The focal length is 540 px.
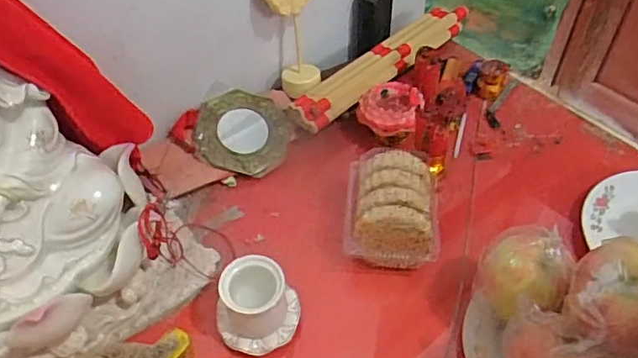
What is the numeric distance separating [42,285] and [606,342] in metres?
0.478

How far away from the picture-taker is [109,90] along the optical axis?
521 millimetres

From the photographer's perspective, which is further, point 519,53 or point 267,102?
point 519,53

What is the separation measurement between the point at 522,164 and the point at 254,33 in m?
0.399

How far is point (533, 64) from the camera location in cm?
204.5

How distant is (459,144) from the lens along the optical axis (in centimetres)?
75.2

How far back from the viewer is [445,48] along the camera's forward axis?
2.780 ft

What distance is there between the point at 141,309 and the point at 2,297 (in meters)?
0.142

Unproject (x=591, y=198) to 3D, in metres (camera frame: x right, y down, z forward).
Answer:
(0.332, 0.024, 0.662)

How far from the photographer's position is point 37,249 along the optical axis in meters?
0.493

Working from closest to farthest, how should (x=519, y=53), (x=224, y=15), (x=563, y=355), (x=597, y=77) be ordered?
(x=563, y=355) → (x=224, y=15) → (x=597, y=77) → (x=519, y=53)

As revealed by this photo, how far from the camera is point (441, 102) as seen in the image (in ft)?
2.640

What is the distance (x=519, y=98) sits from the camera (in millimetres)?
797

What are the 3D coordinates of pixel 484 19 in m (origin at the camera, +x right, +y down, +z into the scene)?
(0.638, -0.614, 2.090)

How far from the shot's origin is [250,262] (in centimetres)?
54.7

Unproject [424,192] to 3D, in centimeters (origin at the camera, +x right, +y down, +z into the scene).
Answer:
(11.8, 1.5, 61.1)

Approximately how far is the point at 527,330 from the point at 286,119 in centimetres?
42.9

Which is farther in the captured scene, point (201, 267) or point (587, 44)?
point (587, 44)

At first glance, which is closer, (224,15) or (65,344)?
(65,344)

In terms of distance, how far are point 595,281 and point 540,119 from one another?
392mm

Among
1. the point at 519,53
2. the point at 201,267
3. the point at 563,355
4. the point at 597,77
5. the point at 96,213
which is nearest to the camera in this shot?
the point at 563,355

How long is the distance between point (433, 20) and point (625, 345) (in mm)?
561

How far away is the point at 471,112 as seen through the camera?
0.778 metres
